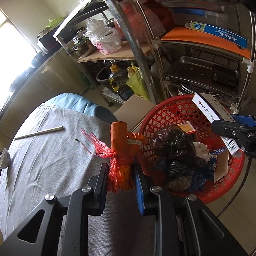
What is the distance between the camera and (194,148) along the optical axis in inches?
8.44

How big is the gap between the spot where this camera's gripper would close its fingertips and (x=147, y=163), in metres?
0.12

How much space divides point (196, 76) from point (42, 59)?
1567 mm

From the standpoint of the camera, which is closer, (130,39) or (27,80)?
(130,39)

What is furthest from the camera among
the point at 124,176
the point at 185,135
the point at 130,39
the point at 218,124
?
the point at 130,39

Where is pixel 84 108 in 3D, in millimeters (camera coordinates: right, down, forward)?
(-106, -50, 284)

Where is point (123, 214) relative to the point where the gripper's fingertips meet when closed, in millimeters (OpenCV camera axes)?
(6, 84, 17)

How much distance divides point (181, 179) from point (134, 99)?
15.21 inches

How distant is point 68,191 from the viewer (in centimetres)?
18.7

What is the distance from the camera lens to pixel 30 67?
1.13 metres

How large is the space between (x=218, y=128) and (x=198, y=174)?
12.7cm

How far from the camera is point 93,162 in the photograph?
0.19 metres

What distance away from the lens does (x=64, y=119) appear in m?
0.30

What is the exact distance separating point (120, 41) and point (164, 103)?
40.7 centimetres

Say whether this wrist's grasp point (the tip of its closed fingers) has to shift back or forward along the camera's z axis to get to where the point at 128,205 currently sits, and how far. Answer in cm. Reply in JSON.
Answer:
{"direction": "forward", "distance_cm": 3.1}

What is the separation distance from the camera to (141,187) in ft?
0.26

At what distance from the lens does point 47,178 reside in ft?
0.73

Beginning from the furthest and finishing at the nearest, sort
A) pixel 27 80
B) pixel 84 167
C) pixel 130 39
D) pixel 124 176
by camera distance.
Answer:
pixel 27 80, pixel 130 39, pixel 84 167, pixel 124 176

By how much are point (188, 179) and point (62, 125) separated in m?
0.34

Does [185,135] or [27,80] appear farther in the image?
[27,80]

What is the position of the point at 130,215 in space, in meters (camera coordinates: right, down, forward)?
(0.007, 0.133, 0.151)

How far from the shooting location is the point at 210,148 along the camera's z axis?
27.0cm

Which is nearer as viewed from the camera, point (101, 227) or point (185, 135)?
point (101, 227)

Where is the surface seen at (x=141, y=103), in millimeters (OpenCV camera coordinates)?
(55, -97, 481)

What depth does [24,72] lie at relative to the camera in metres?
0.98

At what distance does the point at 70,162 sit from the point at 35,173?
15.5 cm

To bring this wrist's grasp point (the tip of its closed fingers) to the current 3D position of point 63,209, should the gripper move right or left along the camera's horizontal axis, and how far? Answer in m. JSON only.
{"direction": "left", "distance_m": 0.032}
